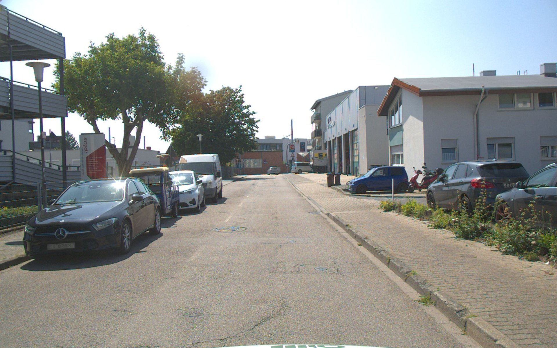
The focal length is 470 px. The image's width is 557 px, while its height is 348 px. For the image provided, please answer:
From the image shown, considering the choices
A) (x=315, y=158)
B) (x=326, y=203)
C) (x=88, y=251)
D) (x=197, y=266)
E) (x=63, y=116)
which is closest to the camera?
(x=197, y=266)

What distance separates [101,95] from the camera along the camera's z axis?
27260mm

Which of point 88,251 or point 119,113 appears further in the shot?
point 119,113

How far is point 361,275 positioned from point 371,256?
1513 millimetres

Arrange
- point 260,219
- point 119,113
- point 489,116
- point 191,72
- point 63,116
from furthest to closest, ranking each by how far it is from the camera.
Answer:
point 119,113 > point 191,72 > point 489,116 > point 63,116 > point 260,219

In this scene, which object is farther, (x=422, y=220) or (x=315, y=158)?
(x=315, y=158)

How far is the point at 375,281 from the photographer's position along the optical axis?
642 cm

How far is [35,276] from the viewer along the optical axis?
7.37m

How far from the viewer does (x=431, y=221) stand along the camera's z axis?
11546 mm

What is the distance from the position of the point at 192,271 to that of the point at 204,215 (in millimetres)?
9473

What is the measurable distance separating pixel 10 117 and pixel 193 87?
11.7 metres

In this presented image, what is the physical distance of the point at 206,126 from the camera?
222ft

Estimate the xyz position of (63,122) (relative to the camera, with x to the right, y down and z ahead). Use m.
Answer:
(-11.71, -2.49, 24.94)

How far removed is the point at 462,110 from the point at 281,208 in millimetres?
14300

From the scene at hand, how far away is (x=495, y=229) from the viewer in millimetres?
8543

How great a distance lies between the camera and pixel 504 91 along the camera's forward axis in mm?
26245

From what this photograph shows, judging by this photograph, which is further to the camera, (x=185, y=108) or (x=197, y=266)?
(x=185, y=108)

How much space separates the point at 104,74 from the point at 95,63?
0.79 m

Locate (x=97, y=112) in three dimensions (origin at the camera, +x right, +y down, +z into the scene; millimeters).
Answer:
(-11124, -3318, 28001)

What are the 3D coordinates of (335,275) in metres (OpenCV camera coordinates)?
(0.76, 1.45, 6.80)

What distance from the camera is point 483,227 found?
30.7 feet

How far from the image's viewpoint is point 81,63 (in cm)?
2817

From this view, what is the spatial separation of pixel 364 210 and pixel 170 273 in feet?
34.0
